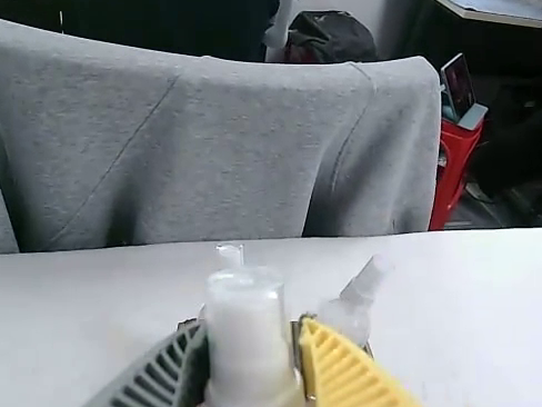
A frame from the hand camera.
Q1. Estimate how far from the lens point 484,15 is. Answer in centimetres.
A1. Approx. 161.8cm

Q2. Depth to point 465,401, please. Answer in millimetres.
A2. Approx. 430mm

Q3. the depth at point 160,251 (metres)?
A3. Approx. 0.501m

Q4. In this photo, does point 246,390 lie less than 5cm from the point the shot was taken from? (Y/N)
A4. N

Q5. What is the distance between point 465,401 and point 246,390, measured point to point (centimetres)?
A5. Approx. 38.4cm

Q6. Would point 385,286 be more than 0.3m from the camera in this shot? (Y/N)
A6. Y

